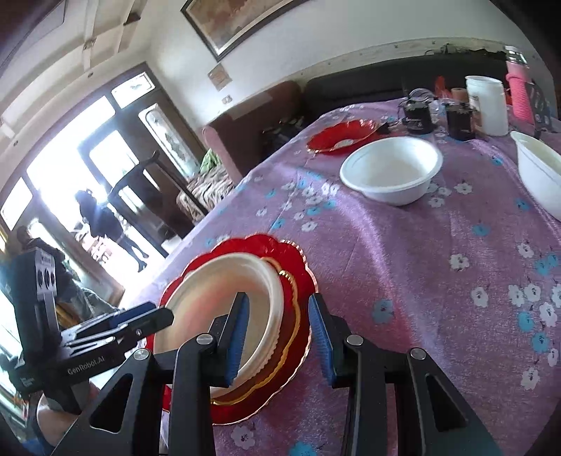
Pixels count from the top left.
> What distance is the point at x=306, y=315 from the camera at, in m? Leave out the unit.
0.150
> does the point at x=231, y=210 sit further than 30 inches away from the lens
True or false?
false
